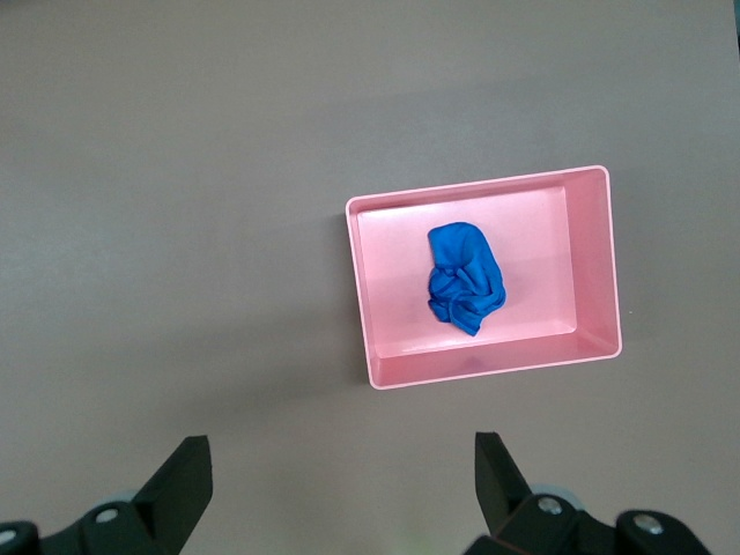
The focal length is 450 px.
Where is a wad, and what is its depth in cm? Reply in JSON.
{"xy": [465, 279], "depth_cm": 60.7}
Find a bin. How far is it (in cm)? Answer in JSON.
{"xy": [597, 266], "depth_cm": 58.2}
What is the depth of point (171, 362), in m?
0.655
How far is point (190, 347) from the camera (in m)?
0.652
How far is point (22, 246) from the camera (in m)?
0.634
